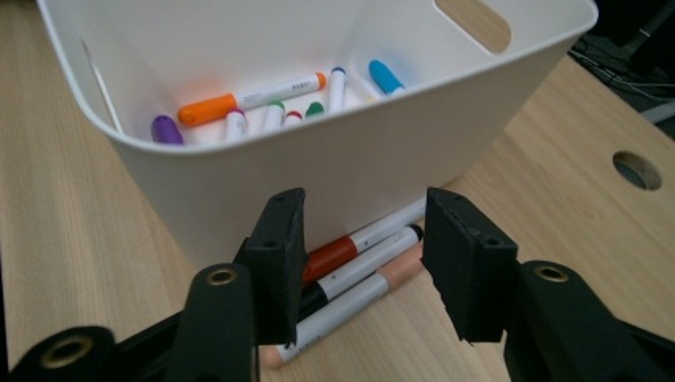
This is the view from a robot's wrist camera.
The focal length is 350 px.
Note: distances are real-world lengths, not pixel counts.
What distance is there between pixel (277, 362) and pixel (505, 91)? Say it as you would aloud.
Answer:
nineteen centimetres
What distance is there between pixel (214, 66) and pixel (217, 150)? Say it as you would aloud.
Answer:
twenty-one centimetres
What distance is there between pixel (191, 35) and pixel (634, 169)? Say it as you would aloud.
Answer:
forty-five centimetres
